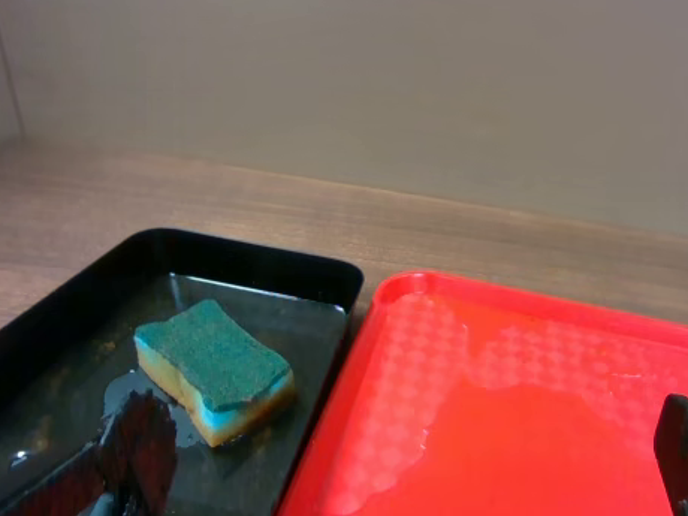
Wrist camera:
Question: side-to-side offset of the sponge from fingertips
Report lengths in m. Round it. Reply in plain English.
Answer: The lateral offset of the sponge from the gripper fingertips is 0.12 m left.

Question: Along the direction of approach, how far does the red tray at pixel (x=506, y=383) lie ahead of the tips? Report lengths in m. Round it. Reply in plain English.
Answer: The approach-axis offset between the TCP and the red tray is 0.20 m.

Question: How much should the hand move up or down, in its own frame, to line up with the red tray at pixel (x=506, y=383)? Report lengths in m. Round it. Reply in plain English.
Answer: The up/down offset of the red tray at pixel (x=506, y=383) from the tool axis, in the tool frame, is 0.16 m down.

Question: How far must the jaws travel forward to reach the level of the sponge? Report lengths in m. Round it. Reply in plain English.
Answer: Along the tool axis, the sponge sits beyond the tool tip by 0.15 m.

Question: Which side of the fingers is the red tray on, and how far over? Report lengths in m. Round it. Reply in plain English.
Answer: Laterally, the red tray lies away from the gripper tips by 0.06 m right.

